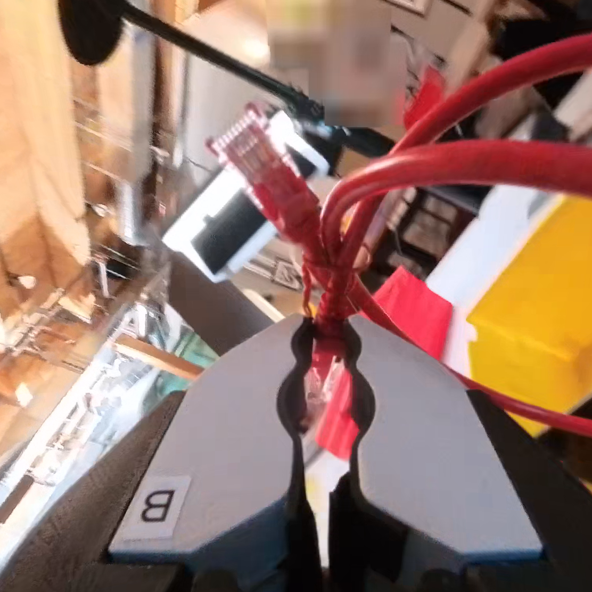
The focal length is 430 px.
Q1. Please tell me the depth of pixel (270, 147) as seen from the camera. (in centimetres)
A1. Depth: 10.0 cm.

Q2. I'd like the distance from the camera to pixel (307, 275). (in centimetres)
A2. 12.8 cm from the camera.

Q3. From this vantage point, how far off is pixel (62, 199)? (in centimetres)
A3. Depth: 422.3 cm.

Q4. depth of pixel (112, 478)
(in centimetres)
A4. Looks like 7.4 cm.

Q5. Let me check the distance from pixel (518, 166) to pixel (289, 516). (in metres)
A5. They're about 0.063 m apart.

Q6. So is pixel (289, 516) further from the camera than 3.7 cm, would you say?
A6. Yes

